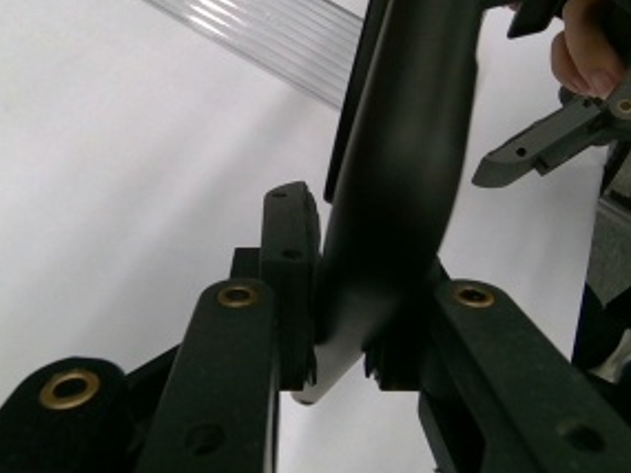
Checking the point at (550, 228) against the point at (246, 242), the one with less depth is the point at (246, 242).
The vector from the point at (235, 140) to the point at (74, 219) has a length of 10.6 cm.
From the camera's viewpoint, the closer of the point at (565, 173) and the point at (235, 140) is the point at (235, 140).
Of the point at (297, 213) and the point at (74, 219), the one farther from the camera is the point at (74, 219).
